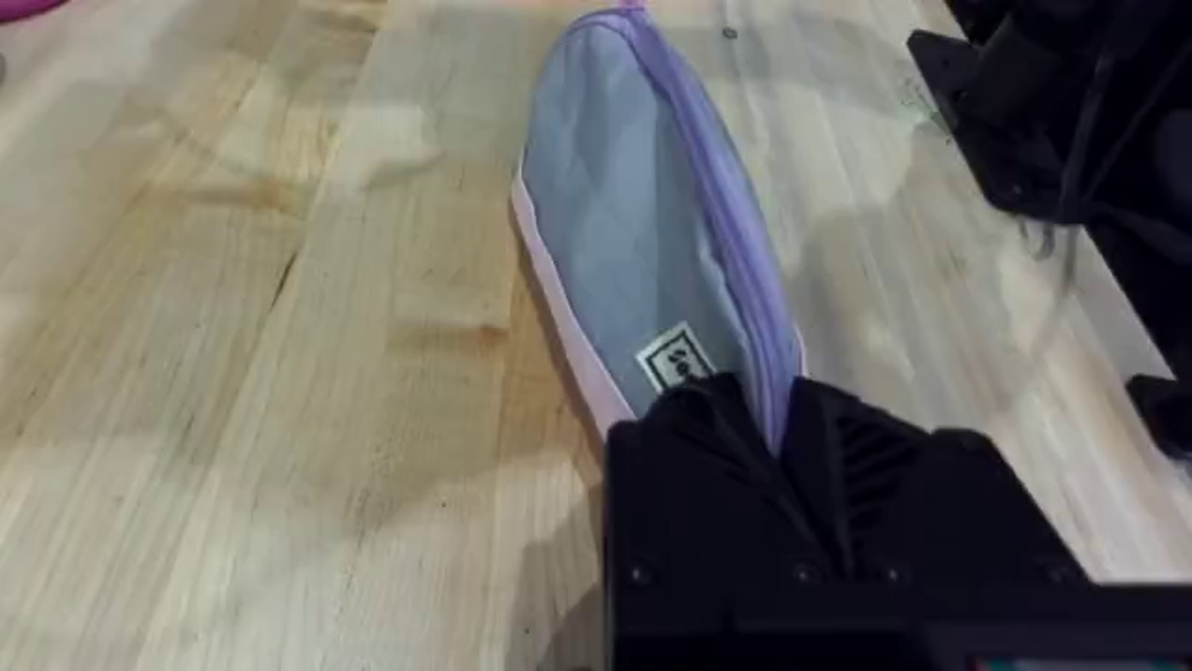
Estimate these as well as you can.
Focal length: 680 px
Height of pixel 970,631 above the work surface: 15 centimeters
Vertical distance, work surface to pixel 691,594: 13 centimeters
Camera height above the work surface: 22 centimeters
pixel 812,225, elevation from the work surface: 0 centimeters
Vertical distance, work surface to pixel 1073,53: 7 centimeters
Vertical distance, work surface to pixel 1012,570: 14 centimeters
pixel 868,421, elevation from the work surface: 12 centimeters
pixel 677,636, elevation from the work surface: 13 centimeters
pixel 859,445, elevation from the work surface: 12 centimeters
